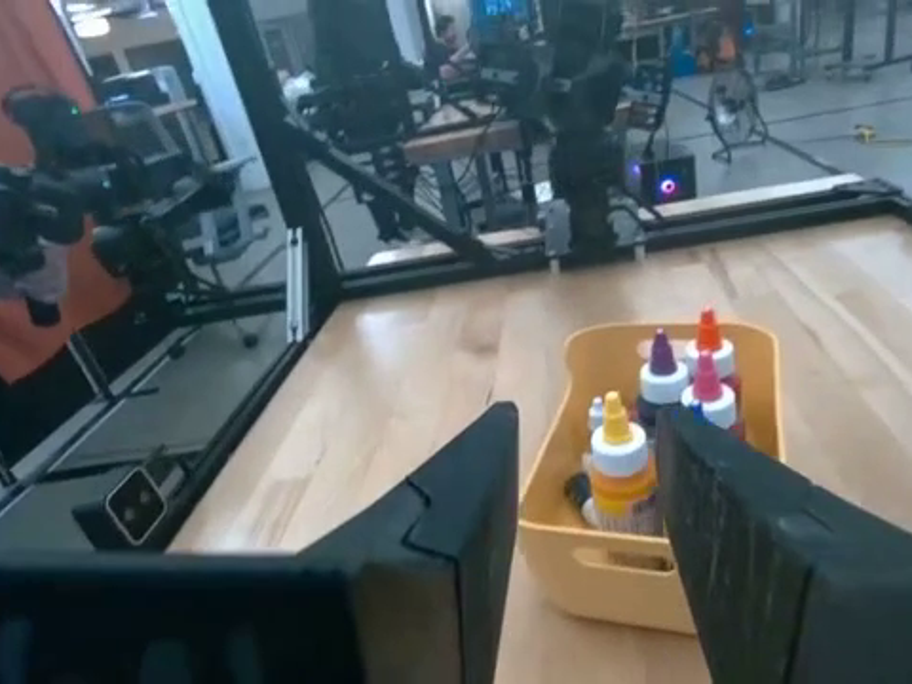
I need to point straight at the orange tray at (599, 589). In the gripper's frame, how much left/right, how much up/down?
right by 2.4 centimeters and down by 16.1 centimeters
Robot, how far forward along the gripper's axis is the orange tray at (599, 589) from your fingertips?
about 14.3 centimeters
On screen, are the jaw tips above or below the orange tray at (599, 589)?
above
